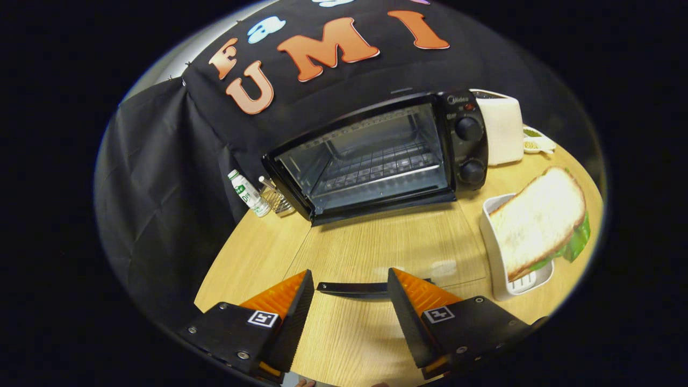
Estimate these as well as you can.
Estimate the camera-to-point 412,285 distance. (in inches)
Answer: I'd estimate 4.1 inches.
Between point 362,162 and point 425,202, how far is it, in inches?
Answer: About 7.7 inches.
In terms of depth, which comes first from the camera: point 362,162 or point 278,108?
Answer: Pretty sure it's point 362,162.
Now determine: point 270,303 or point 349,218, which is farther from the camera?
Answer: Point 349,218 is deeper.
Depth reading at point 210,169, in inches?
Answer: Somewhere near 29.3 inches.
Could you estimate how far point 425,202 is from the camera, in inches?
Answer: It's 9.9 inches away.
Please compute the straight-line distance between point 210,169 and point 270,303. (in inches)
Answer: Roughly 40.2 inches in a straight line.
